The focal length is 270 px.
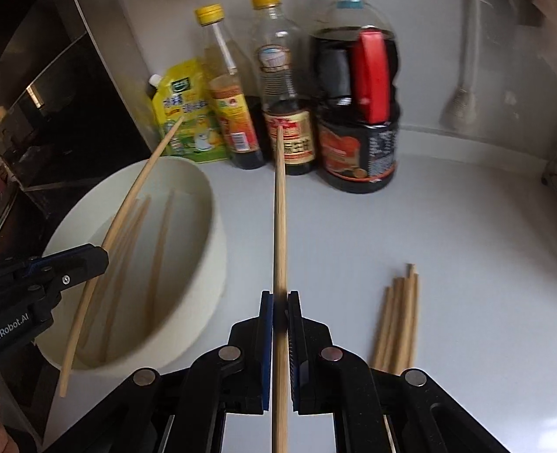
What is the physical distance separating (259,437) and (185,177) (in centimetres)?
30.8

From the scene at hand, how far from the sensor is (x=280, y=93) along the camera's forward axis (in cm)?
28.8

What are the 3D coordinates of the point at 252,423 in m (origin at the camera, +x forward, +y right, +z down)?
(0.190, -0.023, 0.172)

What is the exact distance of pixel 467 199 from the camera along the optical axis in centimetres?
29.2

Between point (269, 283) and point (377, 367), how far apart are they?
0.139 meters

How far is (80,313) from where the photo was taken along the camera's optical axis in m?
0.136

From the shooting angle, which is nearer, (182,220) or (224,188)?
(182,220)

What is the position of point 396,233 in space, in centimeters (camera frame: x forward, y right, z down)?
(28.5, 13.3, 0.7)

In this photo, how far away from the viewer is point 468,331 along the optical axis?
0.648 ft

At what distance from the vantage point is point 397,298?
23.5 centimetres

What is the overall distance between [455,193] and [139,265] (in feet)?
1.366

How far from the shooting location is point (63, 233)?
1.014ft

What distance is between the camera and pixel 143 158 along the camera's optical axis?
1.404 feet

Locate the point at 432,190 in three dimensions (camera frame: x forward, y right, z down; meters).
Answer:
(0.313, 0.204, -0.049)

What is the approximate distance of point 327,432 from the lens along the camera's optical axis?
0.572 ft

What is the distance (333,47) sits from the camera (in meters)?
0.210

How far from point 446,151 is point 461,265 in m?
0.188

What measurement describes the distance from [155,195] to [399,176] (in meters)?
0.350

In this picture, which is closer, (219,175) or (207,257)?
(207,257)

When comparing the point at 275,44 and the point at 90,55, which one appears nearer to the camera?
the point at 275,44

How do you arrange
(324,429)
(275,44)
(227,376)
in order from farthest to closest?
1. (275,44)
2. (324,429)
3. (227,376)

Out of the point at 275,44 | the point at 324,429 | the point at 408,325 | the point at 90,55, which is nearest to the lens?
the point at 324,429

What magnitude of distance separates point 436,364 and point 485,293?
97 mm
